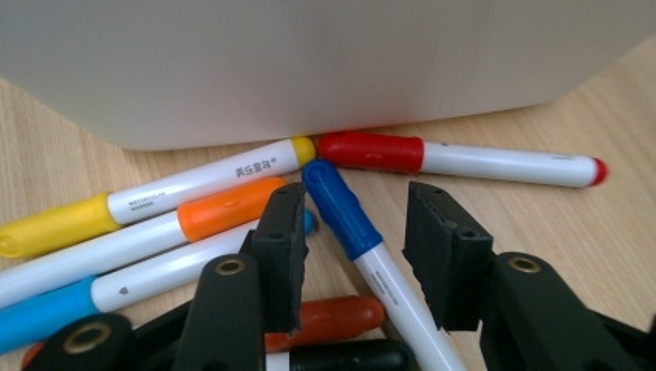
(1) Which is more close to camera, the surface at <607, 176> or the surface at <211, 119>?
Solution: The surface at <211, 119>
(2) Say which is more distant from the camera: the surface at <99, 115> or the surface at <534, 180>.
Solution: The surface at <534, 180>
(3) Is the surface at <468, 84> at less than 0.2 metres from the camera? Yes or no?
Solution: Yes
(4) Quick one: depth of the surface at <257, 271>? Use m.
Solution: 0.065 metres
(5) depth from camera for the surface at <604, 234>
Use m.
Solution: 0.160 metres
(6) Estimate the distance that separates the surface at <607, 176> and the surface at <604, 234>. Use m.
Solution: 0.028 metres
